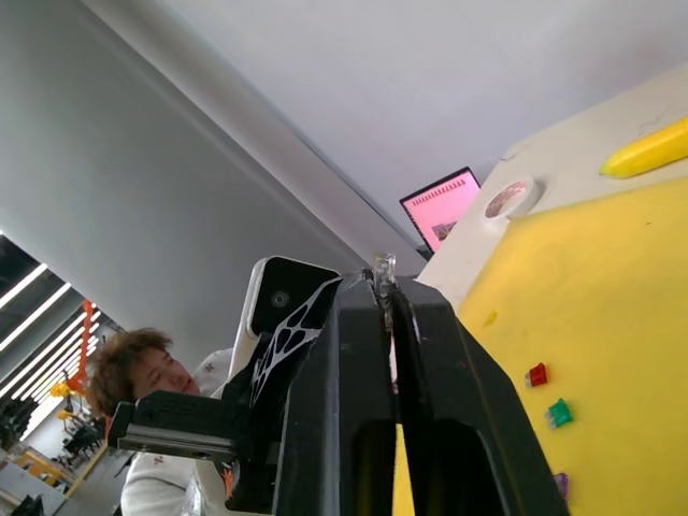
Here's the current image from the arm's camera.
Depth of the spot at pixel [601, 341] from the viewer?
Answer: Roughly 32.8 cm.
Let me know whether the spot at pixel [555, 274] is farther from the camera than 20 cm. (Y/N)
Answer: Y
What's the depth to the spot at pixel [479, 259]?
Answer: Looks like 63.9 cm.
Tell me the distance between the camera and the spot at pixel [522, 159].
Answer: That's 79.6 cm.
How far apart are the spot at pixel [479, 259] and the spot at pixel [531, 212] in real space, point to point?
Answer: I get 10.5 cm.
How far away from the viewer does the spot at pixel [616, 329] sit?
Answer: About 32.5 cm from the camera.
